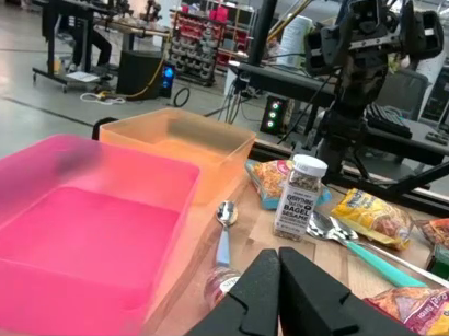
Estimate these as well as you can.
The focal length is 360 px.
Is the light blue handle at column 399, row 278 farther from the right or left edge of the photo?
Left
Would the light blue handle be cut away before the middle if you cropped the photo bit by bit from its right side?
Yes
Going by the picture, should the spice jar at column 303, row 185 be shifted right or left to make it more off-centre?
Right
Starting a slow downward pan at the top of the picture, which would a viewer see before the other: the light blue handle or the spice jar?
The spice jar
